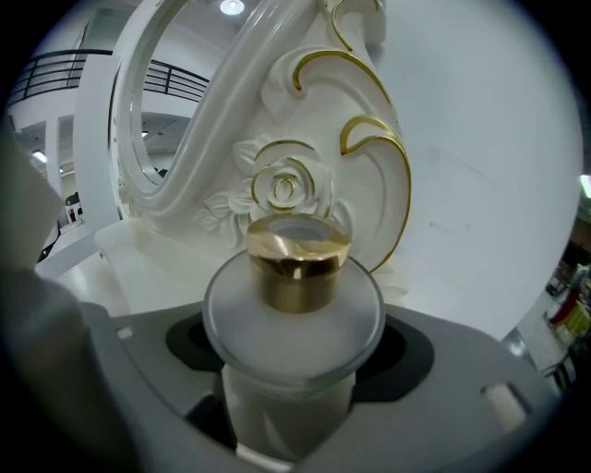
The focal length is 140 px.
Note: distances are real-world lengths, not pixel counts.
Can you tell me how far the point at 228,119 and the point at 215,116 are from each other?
0.52 inches

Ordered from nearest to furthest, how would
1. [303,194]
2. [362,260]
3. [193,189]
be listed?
[303,194]
[362,260]
[193,189]

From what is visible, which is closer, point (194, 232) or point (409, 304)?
point (409, 304)

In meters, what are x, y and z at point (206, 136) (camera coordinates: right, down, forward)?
(-0.076, -0.083, 0.091)

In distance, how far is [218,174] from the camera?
11.0 centimetres

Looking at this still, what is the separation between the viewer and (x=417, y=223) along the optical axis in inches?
3.20

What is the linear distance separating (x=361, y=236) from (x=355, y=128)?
0.072 meters

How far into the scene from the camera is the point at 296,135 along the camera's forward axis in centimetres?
8.0

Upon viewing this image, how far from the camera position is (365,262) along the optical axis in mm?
100

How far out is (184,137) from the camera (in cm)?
9.8

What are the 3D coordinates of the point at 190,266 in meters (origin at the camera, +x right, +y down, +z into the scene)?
(-0.133, 0.040, 0.148)

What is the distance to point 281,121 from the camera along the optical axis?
7.9 cm

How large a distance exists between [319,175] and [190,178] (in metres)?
0.127

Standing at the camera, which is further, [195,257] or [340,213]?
[195,257]

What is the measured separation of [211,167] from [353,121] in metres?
0.118

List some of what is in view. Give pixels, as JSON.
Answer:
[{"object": "gold cap", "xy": [298, 261]}, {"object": "small frosted bottle", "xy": [292, 318]}]

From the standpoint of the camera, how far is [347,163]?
0.083 m

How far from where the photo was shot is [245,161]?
0.321 ft
